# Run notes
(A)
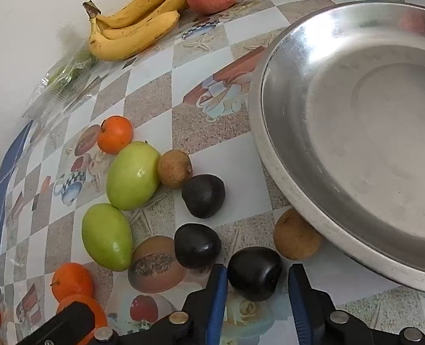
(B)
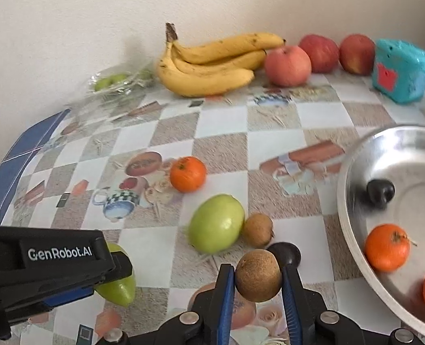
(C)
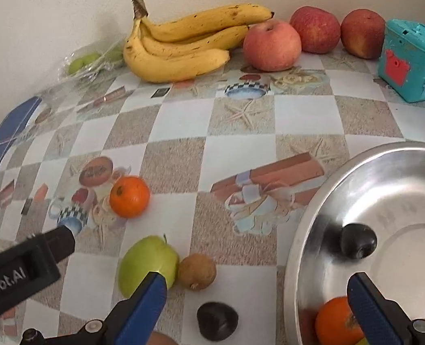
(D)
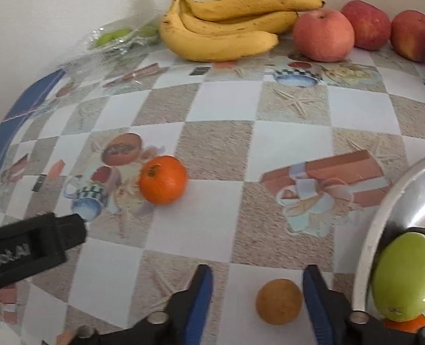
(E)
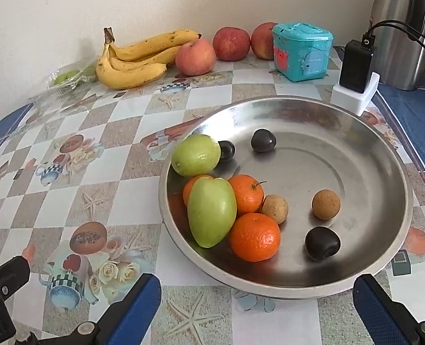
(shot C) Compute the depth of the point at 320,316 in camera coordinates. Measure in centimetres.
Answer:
11.3 centimetres.
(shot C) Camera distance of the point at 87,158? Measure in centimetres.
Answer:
27.9 centimetres.
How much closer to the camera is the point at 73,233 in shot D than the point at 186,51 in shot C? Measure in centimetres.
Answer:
19.7 centimetres.
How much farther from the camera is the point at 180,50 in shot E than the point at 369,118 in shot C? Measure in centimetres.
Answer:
18.9 centimetres.
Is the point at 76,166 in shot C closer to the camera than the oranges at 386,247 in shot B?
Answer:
No.
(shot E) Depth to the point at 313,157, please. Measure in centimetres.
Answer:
25.3 centimetres.
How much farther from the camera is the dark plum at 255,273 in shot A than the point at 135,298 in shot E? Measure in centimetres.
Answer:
2.0 centimetres.
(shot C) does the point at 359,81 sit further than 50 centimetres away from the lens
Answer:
No.
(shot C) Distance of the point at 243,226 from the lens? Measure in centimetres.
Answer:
18.1 centimetres.
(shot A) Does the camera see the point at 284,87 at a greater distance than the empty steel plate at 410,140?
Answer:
Yes.
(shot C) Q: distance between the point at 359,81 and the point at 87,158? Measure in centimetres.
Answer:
34.2 centimetres.
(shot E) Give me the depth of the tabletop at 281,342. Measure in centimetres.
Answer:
14.1 centimetres.
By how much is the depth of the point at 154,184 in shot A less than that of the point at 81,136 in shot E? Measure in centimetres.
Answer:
19.8 centimetres.
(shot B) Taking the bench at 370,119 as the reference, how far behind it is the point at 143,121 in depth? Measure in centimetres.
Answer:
11.1 centimetres.
